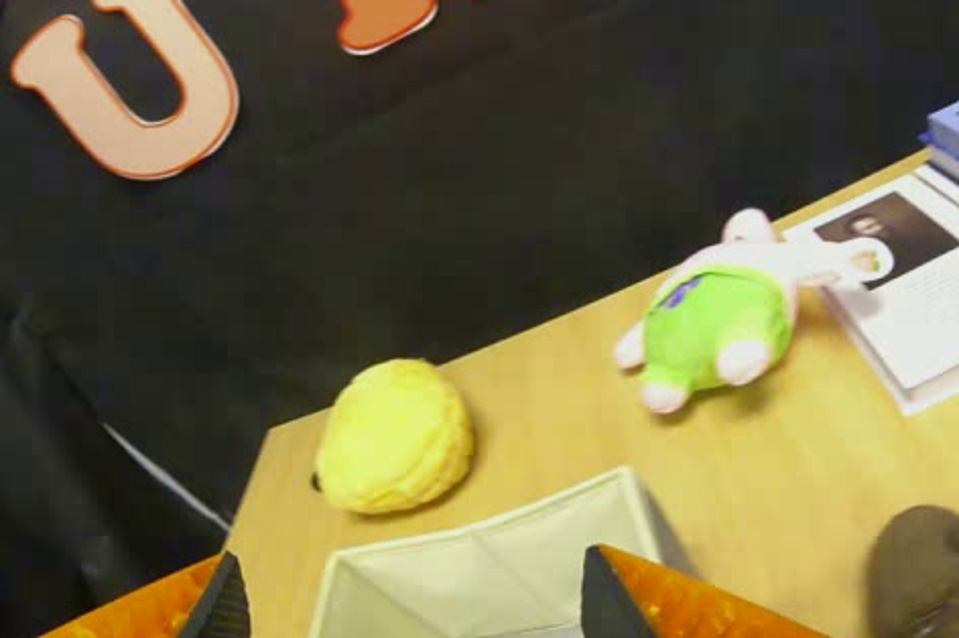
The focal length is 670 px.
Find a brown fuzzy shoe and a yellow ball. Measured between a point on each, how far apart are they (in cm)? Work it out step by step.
Brown fuzzy shoe: at (927, 541), depth ≈ 28.0 cm
Yellow ball: at (395, 450), depth ≈ 57.9 cm
Gap across the image ≈ 32.3 cm
Depth gap = 57.9 − 28.0 = 29.9 cm
Straight-line distance = √(gap across the image² + depth gap²) = √(32.3² + 29.9²) = 44.0 cm
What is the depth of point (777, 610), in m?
0.324
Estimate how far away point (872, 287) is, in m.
0.460
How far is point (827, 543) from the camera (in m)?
0.341
